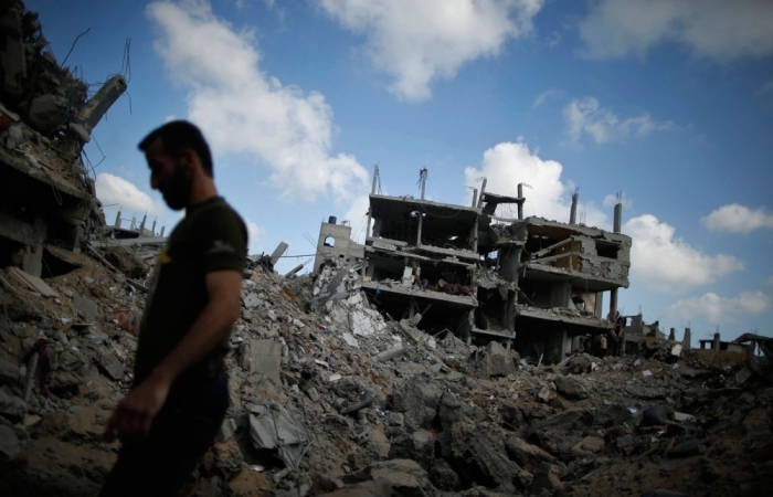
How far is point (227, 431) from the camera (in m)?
5.348
